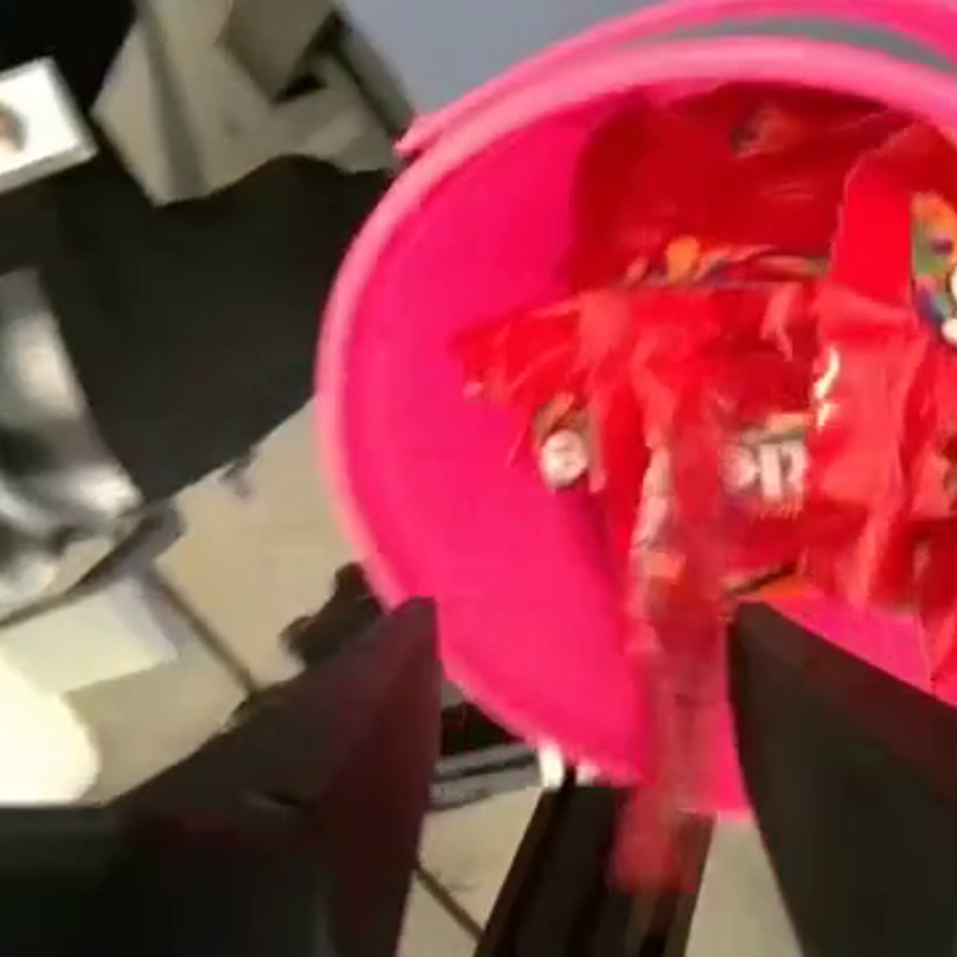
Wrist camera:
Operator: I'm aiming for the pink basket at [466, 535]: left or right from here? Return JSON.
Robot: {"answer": "left"}
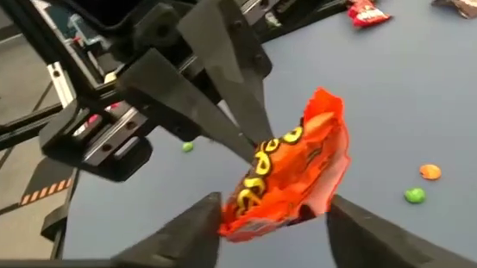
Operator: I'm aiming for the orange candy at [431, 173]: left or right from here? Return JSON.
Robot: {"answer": "right"}
